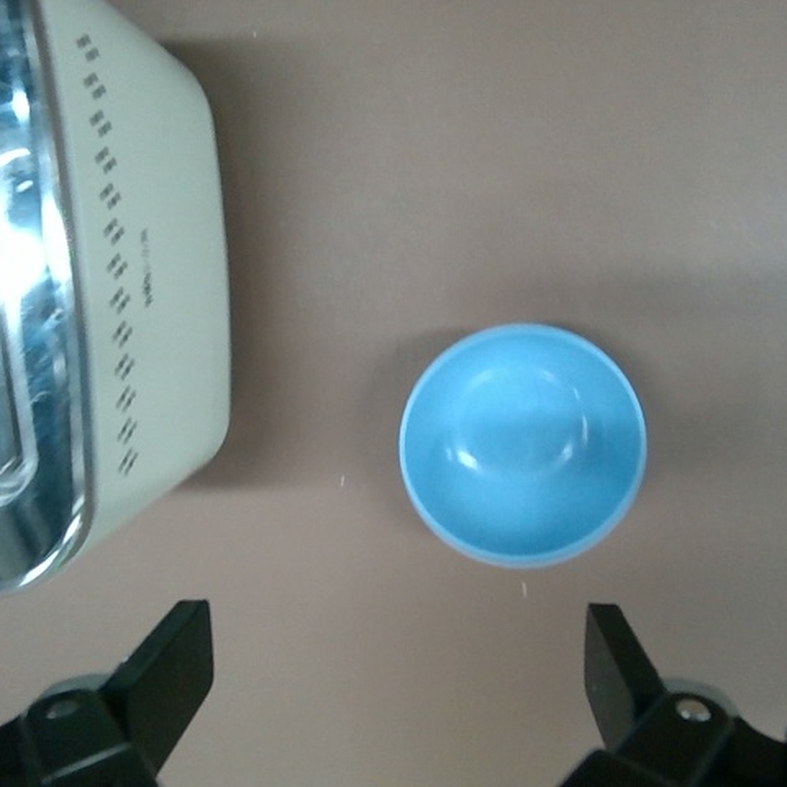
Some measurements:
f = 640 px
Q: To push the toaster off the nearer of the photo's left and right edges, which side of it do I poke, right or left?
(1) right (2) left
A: 1
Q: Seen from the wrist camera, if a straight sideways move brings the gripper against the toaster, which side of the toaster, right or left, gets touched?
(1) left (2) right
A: 2
